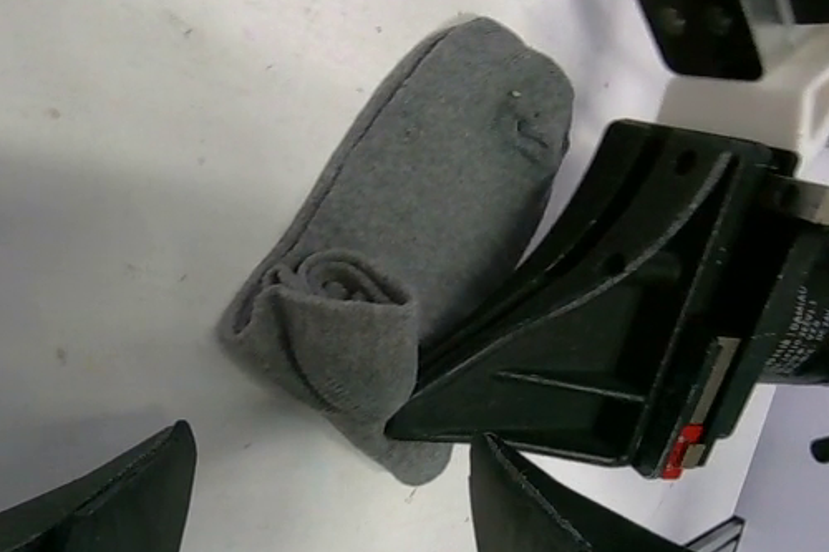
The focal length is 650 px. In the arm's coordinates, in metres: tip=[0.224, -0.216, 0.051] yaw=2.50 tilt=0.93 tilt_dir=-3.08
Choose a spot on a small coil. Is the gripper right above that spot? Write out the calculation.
Small coil: pixel (334, 322)
Spot straight below the gripper: (223, 393)
Gap right in the image ~ 0.017 m
Gap up in the image ~ 0.023 m
Image right, in the arm's axes = (cos(yaw), sin(yaw)) = (cos(2.50), sin(2.50)) = (-0.801, 0.598)
Image up, in the arm's axes = (-sin(yaw), cos(yaw)) = (-0.598, -0.801)
Move = gap right * image right + gap up * image up = 0.017 * (-0.801, 0.598) + 0.023 * (-0.598, -0.801) = (-0.027, -0.008) m
New position = tip + move = (0.224, -0.216) + (-0.027, -0.008) = (0.197, -0.224) m
Length of the move = sqrt((-0.027)**2 + (-0.008)**2) = 0.028 m
Lined up (within 0.02 m)? 0.028 >= 0.02, so no
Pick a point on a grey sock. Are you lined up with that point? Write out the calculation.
Grey sock: pixel (407, 247)
Spot straight below the gripper: (223, 393)
Gap right in the image ~ 0.067 m
Gap up in the image ~ 0.034 m
Image right, in the arm's axes = (cos(yaw), sin(yaw)) = (cos(2.50), sin(2.50)) = (-0.801, 0.598)
Image up, in the arm's axes = (-sin(yaw), cos(yaw)) = (-0.598, -0.801)
Move = gap right * image right + gap up * image up = 0.067 * (-0.801, 0.598) + 0.034 * (-0.598, -0.801) = (-0.074, 0.013) m
New position = tip + move = (0.224, -0.216) + (-0.074, 0.013) = (0.150, -0.203) m
Length of the move = sqrt((-0.074)**2 + 0.013**2) = 0.075 m
Lined up (within 0.02 m)? 0.075 >= 0.02, so no
